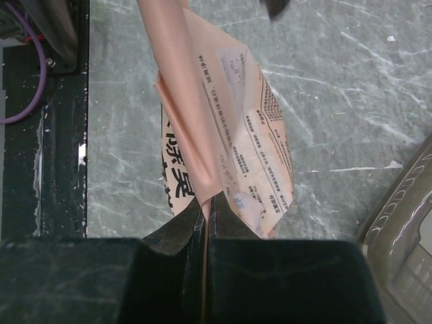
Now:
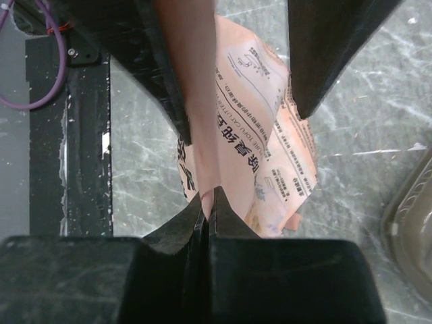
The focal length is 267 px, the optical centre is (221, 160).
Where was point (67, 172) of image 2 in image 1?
[41, 183]
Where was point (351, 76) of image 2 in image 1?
[329, 92]
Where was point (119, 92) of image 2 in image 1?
[96, 103]
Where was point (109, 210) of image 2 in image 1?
[83, 223]
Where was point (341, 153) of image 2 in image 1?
[318, 170]
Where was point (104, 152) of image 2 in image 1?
[80, 164]
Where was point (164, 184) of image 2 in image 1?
[139, 197]
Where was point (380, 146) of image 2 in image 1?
[357, 164]
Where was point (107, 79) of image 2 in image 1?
[85, 89]
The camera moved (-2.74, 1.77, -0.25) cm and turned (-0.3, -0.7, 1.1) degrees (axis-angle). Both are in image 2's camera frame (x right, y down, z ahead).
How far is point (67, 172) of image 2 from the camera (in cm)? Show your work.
Match in image 1: (41, 183)
Lens distortion: small
Without the rotation = (41, 183) rotated by (0.3, 0.7, -1.1) degrees = (46, 185)
Parallax in x = 46 − 67 = -21 px
Pixels from centre = 46 − 221 = -175 px
Depth = (focal length × move right − pixels from centre × move ahead) ÷ parallax = (267 × (-2.74) − (-175) × (-0.25)) ÷ (-21) = (-731.58 − 43.75) ÷ (-21) = -775.33 ÷ (-21) = 36.9 cm
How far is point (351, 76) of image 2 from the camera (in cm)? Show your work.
Match in image 1: (329, 92)
Lens distortion: small
Without the rotation = (329, 92) rotated by (0.3, 0.7, -1.1) degrees = (332, 88)
Parallax in x = 332 − 351 = -19 px
Pixels from centre = 332 − 221 = 111 px
Depth = (focal length × move right − pixels from centre × move ahead) ÷ parallax = (267 × (-2.74) − 111 × (-0.25)) ÷ (-19) = (-731.58 − (-27.75)) ÷ (-19) = -703.83 ÷ (-19) = 37.0 cm
